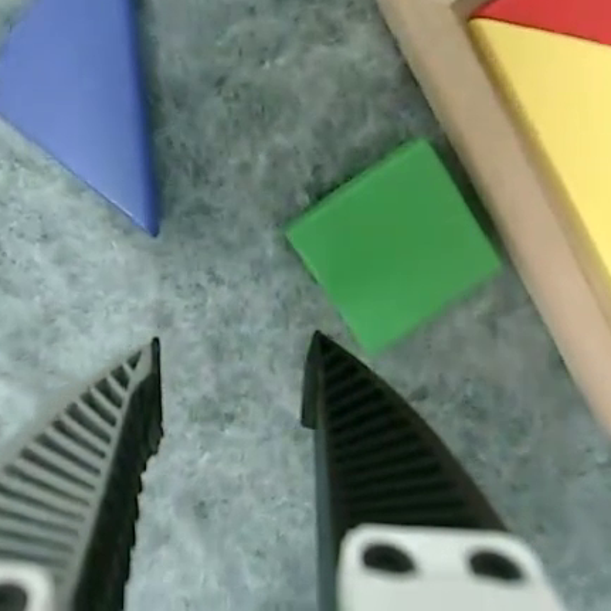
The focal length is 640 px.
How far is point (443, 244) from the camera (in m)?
0.14
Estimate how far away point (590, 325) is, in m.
0.15
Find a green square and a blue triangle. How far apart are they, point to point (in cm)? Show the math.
Green square: pixel (393, 244), depth ≈ 14.0 cm
Blue triangle: pixel (82, 73), depth ≈ 13.0 cm
Gap in the image plane ≈ 7.4 cm
Depth gap = 14.0 - 13.0 = 1.0 cm
Straight-line distance = √(gap in the image plane² + depth gap²) = √(7.4² + 1.0²) = 7.5 cm
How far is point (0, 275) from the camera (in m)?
0.15
